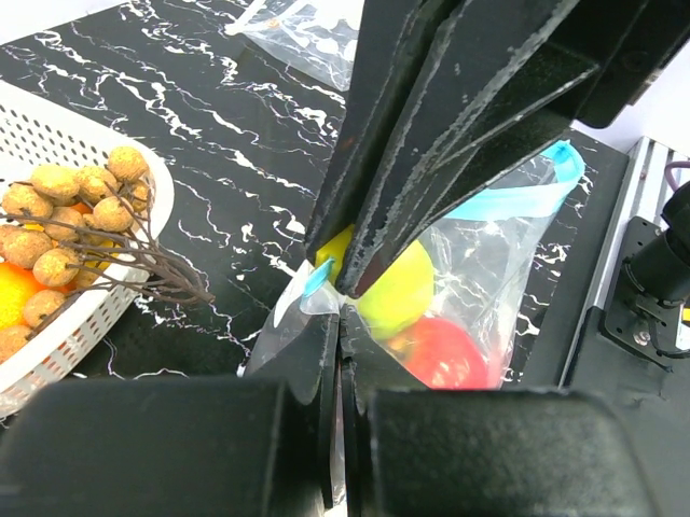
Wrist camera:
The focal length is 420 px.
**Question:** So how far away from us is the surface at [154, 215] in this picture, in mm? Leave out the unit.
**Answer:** 297

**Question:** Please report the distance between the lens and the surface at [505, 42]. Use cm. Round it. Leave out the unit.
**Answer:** 7

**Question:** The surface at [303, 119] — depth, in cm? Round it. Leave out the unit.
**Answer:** 53

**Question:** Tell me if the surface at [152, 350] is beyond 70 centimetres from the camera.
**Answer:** No.

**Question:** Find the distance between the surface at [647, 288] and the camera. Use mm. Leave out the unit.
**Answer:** 434

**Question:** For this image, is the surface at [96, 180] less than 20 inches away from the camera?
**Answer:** Yes.

